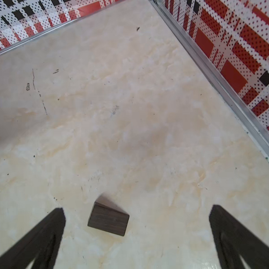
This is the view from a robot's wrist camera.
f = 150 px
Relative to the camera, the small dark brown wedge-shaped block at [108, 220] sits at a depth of 0.235 metres.
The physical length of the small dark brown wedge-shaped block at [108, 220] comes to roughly 0.060 metres.
